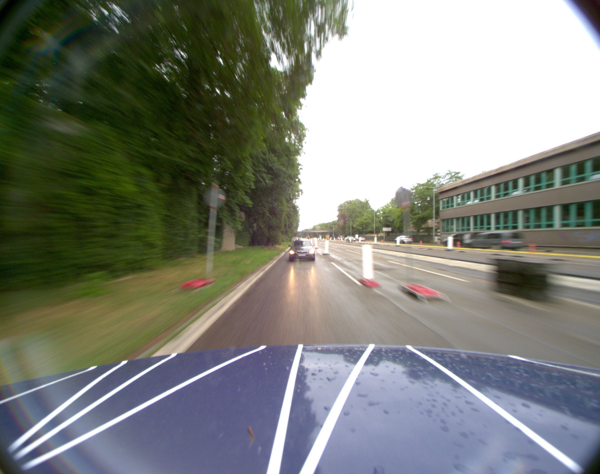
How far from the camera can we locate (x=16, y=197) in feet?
14.0

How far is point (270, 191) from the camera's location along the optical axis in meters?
22.8

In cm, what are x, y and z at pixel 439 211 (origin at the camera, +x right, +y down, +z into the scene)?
(2757, -560, 4186)

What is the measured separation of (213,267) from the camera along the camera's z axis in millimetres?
9317

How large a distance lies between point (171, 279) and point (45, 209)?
323cm

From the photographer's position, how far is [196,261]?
445 inches

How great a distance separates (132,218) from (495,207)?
39.2 metres

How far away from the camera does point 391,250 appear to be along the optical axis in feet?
76.7

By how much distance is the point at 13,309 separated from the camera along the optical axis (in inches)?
151

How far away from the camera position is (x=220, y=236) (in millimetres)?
15571

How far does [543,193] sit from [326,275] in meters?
29.9

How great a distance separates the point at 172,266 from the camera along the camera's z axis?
8334 millimetres

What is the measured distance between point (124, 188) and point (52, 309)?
3236mm

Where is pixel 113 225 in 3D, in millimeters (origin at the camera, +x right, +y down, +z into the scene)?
(-5129, -391, 5745)

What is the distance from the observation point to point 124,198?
568 cm

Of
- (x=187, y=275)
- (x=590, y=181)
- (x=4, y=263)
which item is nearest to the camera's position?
(x=4, y=263)

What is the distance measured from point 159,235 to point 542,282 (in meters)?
10.6

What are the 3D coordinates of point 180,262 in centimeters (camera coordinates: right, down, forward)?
(-597, 112, 1040)

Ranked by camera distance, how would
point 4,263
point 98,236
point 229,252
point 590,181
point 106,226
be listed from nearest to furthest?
1. point 4,263
2. point 98,236
3. point 106,226
4. point 229,252
5. point 590,181

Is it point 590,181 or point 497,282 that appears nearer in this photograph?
point 497,282

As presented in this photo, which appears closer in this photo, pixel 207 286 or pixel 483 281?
pixel 207 286

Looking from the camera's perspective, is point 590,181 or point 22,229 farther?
point 590,181

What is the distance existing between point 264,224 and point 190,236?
18004 millimetres
